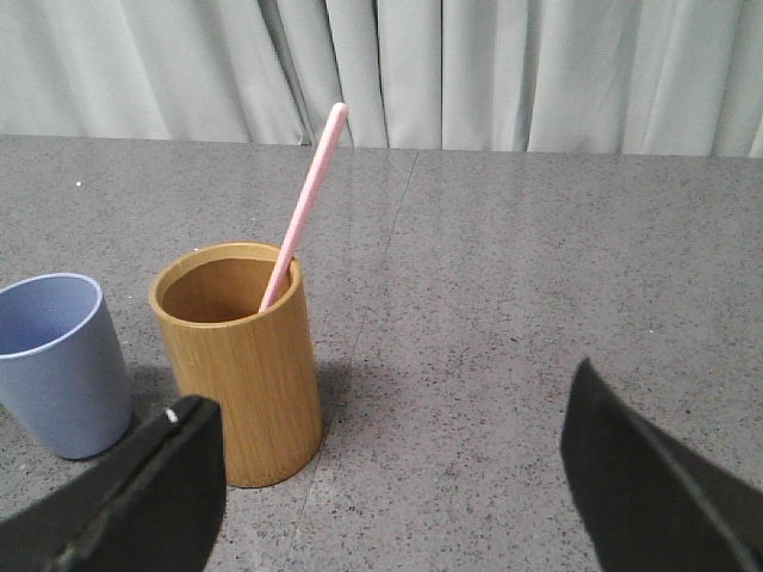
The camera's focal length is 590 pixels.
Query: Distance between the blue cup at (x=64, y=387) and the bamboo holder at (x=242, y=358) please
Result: It comes to 0.12 m.
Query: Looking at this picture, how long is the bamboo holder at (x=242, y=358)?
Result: My estimate is 0.15 m.
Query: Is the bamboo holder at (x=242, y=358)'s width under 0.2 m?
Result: Yes.
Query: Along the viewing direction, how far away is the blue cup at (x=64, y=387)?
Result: Maybe 0.34 m.
